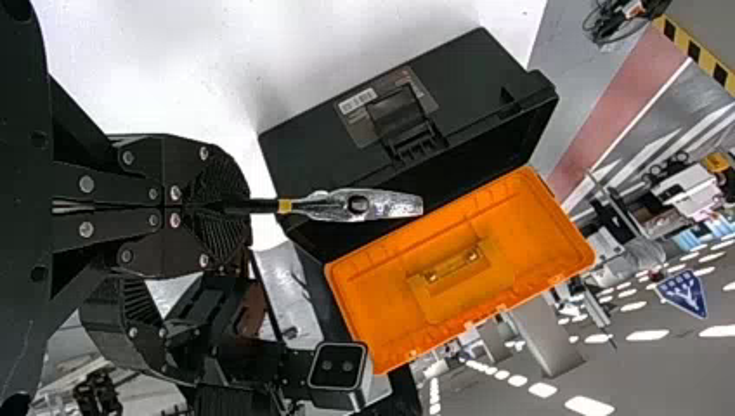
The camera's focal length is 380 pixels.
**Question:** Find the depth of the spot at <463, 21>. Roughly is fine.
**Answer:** 0.47 meters

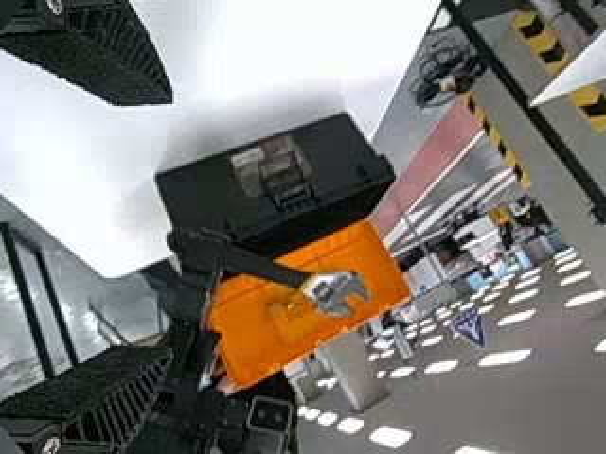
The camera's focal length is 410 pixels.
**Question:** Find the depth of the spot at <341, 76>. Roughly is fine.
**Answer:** 0.60 meters

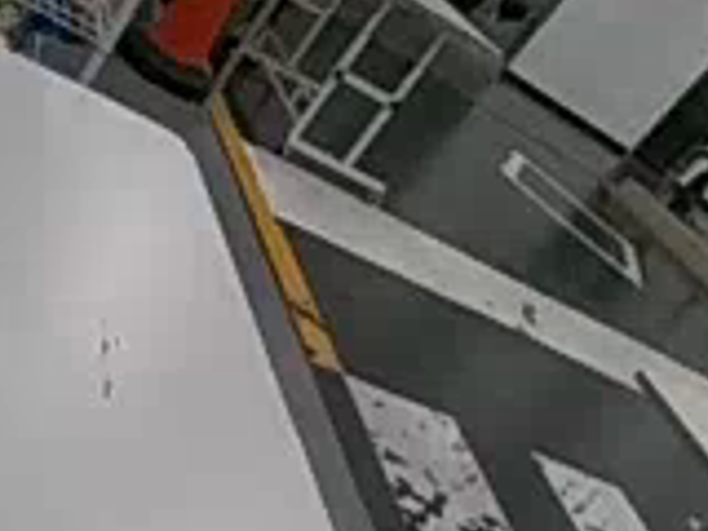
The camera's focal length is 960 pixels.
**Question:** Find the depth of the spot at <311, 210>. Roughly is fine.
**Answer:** 3.41 meters

